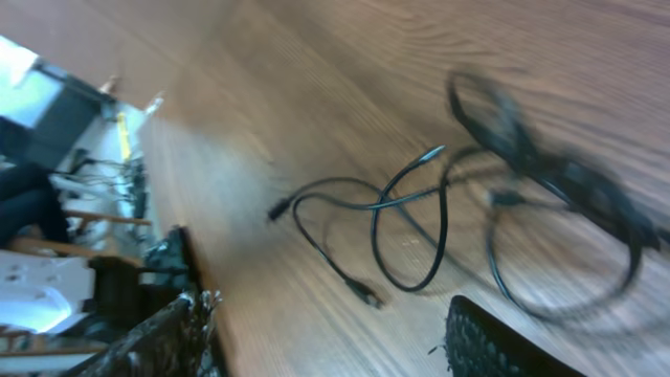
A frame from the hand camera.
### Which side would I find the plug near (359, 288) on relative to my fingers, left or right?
right

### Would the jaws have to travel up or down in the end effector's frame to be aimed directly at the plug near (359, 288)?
down

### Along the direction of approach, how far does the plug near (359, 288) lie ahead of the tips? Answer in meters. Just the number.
0.217

